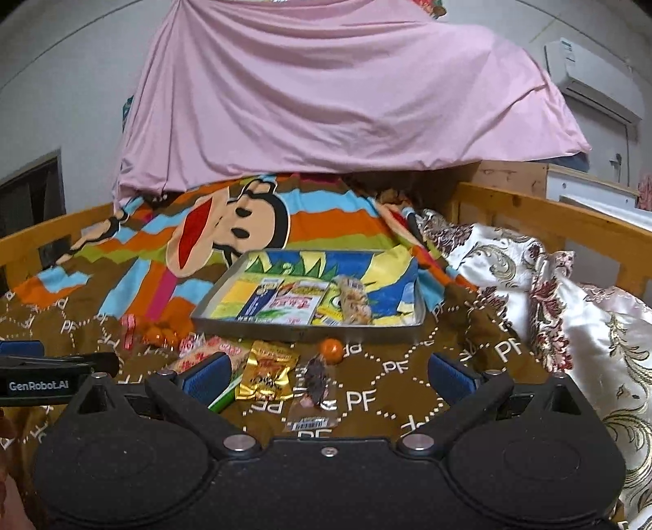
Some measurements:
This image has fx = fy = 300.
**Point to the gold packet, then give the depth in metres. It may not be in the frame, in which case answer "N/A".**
<267, 369>, 0.348 meters

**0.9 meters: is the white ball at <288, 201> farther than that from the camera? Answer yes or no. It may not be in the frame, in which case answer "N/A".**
N/A

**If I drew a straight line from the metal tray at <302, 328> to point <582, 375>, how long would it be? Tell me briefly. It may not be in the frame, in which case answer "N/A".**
The metal tray at <302, 328> and point <582, 375> sit about 0.352 meters from each other.

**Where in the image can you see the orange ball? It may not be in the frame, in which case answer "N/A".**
<331, 349>

